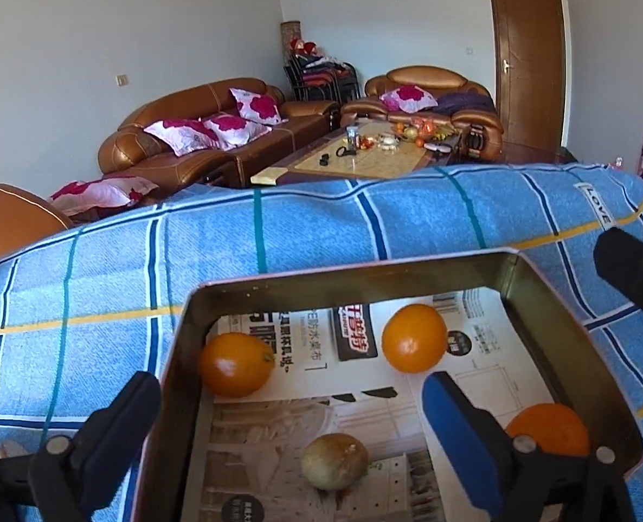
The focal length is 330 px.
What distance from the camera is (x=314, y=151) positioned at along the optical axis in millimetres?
1648

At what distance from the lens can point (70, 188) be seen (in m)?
1.263

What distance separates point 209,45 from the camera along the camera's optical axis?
8.606ft

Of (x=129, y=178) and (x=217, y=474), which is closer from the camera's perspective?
(x=217, y=474)

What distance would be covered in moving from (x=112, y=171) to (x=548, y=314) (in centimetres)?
243.4

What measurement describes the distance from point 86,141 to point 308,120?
6.179 ft

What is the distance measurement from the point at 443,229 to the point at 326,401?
5.60 inches

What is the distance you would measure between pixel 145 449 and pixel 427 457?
0.121 meters

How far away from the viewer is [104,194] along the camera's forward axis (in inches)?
42.87

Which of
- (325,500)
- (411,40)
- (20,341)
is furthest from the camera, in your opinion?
(411,40)

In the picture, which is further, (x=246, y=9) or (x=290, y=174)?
(x=246, y=9)

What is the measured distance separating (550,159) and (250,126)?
3.335m

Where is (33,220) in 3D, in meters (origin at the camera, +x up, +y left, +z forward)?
(0.139, 0.841, 0.699)

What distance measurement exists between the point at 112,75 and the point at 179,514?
2.771 metres

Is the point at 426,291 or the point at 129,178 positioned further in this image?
the point at 129,178

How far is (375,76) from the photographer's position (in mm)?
3571

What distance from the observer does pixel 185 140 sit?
6.134 ft

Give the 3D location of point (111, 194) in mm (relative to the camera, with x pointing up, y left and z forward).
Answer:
(275, 816, 1098)

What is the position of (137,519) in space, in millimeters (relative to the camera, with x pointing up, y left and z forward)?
(-85, 59, 71)

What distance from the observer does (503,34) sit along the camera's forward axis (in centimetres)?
275.7

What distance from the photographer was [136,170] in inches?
69.38

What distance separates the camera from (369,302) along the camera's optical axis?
0.658 feet

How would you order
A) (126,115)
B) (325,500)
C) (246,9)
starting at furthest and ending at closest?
(246,9), (126,115), (325,500)
